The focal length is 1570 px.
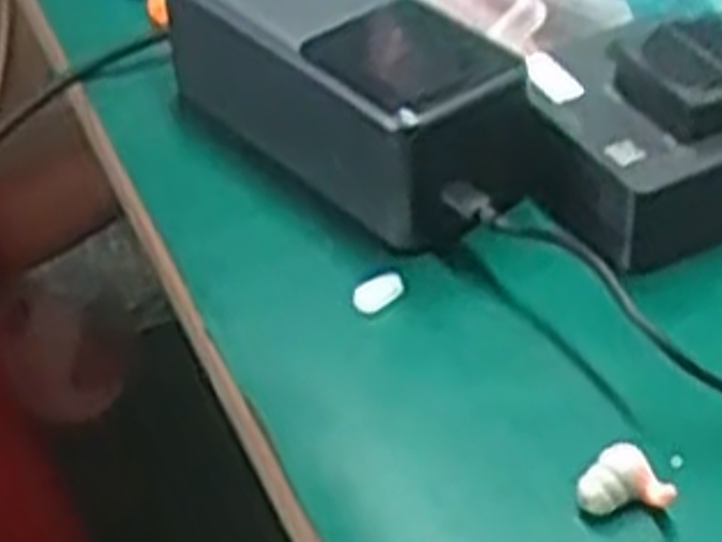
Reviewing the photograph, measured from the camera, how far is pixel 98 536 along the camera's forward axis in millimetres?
1173

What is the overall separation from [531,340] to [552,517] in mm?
65

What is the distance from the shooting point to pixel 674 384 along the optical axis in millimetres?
428

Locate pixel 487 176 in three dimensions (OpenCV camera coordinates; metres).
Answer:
(0.038, -0.028, 0.471)

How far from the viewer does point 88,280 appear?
1501 mm

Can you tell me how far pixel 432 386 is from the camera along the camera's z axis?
0.427 meters

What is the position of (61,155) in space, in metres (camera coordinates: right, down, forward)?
(-0.185, -0.071, 0.973)

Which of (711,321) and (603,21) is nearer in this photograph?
(711,321)

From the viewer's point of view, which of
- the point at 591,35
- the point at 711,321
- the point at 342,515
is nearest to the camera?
the point at 342,515

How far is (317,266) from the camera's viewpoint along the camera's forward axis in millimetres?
465

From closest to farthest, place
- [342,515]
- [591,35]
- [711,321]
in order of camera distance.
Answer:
[342,515] < [711,321] < [591,35]

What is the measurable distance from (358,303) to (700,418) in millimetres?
101

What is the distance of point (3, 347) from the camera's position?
1176 millimetres

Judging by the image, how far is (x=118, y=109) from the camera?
0.539m

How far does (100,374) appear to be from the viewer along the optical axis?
1165mm

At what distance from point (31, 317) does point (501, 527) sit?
33.06 inches

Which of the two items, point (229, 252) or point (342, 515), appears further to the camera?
point (229, 252)

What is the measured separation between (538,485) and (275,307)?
0.322ft

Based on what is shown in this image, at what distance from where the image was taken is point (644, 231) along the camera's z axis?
1.485 ft

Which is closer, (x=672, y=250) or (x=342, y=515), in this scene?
(x=342, y=515)

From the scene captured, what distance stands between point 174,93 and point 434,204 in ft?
0.406

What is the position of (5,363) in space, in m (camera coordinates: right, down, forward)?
(-0.264, 0.069, 1.169)

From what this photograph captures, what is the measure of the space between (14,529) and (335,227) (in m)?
0.736
